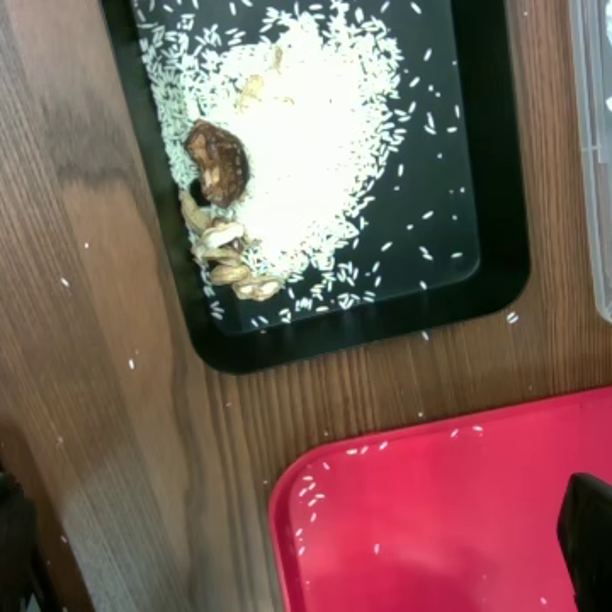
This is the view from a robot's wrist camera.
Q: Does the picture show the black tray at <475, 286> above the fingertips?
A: Yes.
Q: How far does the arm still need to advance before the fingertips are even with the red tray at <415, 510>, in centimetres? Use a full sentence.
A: In the pointing direction, the distance still to close between the jaws and the red tray at <415, 510> is 20.9 centimetres.
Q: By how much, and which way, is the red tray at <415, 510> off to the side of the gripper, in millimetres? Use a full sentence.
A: The arm's lateral step to align the jaws with the red tray at <415, 510> is 82 millimetres right.
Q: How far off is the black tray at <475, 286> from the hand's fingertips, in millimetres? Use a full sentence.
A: The black tray at <475, 286> is located 271 millimetres from the end effector's fingertips.
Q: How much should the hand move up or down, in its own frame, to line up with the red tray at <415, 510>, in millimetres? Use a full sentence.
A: In the tool frame, the vertical correction needed to align with the red tray at <415, 510> is 221 millimetres down.
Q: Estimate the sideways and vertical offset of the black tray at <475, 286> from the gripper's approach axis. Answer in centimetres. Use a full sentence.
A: Aligning the claw with the black tray at <475, 286> in the tool frame takes 10.9 centimetres right and 6.5 centimetres down.
